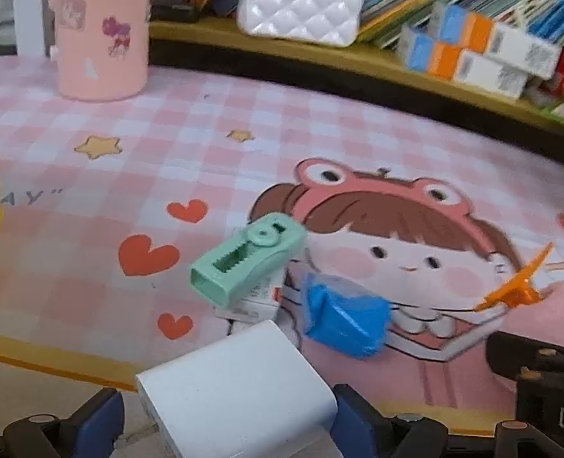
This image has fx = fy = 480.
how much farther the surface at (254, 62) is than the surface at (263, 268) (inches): 11.1
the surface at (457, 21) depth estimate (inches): 17.4
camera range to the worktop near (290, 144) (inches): 14.6
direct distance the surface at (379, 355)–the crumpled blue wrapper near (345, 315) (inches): 1.3
